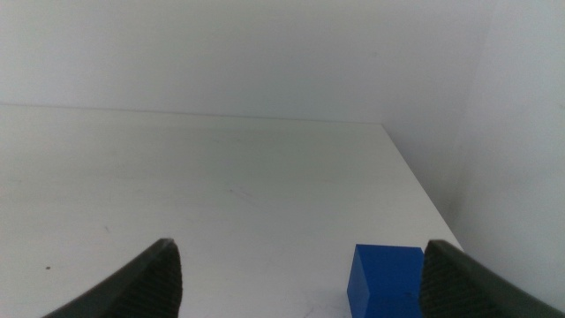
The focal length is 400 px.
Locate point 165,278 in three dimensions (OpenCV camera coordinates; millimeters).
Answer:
(-29, 30, 101)

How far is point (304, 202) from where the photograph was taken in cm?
44.2

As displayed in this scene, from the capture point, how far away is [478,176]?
2.022 feet

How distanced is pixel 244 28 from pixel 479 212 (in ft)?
1.470

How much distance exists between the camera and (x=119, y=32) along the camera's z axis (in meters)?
0.583

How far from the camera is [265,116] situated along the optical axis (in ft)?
2.131

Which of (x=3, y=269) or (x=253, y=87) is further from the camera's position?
(x=253, y=87)

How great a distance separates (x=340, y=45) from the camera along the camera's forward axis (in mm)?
604

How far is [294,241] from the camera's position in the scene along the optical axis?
38.2 centimetres

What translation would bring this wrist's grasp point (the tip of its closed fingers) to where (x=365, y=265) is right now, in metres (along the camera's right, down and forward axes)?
(0.051, 0.043, 0.162)

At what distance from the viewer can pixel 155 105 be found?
0.634 metres

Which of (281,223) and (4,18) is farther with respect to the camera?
(4,18)

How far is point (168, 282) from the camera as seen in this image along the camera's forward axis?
10.3 cm

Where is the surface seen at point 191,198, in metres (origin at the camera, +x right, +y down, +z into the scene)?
(-0.099, 0.044, 0.433)

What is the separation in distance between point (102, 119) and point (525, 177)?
582mm

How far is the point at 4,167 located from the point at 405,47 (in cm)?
55.5

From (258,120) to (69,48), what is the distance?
297 mm

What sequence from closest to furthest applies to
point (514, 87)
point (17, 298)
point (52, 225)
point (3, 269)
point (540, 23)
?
point (17, 298) → point (3, 269) → point (52, 225) → point (540, 23) → point (514, 87)

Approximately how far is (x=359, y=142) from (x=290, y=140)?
0.105 meters

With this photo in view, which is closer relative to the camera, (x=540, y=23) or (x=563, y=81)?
(x=563, y=81)

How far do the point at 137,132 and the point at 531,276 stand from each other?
54.0 cm

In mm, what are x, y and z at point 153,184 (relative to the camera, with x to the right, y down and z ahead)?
(-146, 29, 452)

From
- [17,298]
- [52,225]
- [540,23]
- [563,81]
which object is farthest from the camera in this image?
[540,23]

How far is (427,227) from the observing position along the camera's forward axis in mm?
416

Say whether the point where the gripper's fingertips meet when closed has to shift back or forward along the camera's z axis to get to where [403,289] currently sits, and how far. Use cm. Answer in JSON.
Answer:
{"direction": "forward", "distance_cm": 14.3}

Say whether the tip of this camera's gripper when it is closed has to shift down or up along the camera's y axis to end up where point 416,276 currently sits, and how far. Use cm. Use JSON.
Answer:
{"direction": "down", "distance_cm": 4.9}

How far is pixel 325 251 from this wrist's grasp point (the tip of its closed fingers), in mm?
262
